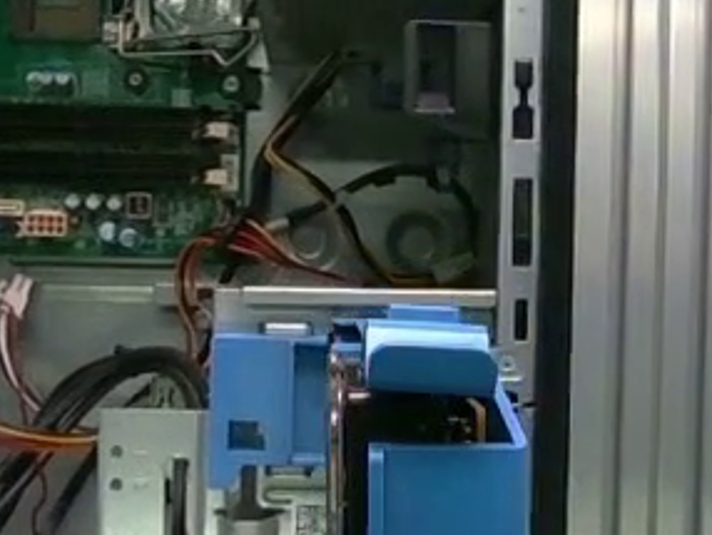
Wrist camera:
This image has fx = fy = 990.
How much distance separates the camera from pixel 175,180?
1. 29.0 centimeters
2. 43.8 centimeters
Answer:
2
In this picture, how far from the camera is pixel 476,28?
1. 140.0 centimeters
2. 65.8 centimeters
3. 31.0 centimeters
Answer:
3
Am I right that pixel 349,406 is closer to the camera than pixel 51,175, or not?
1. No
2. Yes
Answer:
2
